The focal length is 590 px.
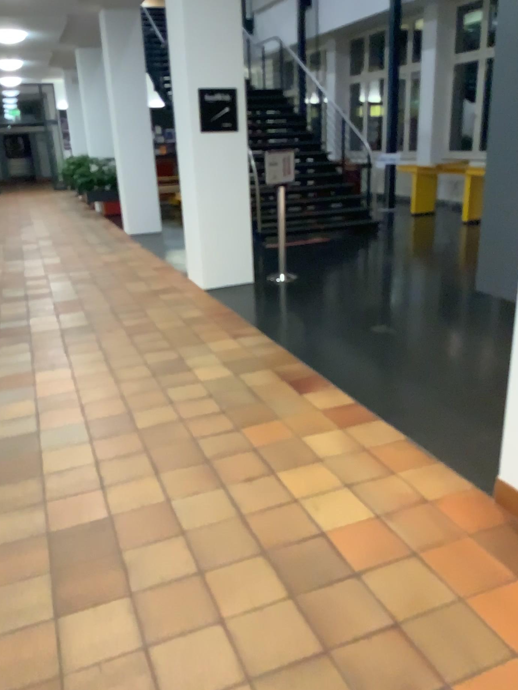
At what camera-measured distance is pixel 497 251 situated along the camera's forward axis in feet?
7.40

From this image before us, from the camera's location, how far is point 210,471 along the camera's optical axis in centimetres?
281

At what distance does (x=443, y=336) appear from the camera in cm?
444

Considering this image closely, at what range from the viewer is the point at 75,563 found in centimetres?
222

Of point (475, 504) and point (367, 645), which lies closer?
point (367, 645)

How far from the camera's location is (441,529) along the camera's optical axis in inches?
90.6

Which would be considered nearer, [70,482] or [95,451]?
[70,482]

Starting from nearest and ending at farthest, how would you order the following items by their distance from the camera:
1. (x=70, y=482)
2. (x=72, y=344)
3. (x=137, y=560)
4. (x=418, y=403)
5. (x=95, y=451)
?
1. (x=137, y=560)
2. (x=70, y=482)
3. (x=95, y=451)
4. (x=418, y=403)
5. (x=72, y=344)

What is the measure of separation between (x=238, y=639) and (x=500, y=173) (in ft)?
6.10

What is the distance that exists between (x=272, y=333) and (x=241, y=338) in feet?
0.93

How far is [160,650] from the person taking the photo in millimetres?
1825

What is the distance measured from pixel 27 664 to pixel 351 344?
309 centimetres

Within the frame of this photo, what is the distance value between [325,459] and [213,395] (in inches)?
40.5

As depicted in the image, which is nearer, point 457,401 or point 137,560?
point 137,560

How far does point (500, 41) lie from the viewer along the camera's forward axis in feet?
6.85

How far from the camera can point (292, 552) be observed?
2.23 m

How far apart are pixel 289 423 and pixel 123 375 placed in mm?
1344

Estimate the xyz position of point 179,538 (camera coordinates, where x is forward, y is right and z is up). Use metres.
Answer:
(2.34, -0.31, -0.77)

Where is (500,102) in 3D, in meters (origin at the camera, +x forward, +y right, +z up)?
(2.12, 0.88, 0.88)

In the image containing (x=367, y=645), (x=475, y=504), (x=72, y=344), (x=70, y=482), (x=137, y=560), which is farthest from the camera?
(x=72, y=344)

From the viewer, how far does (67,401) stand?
367 cm

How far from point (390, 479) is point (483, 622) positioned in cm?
85

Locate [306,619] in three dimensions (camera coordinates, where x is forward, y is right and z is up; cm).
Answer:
(191, 15, -89)
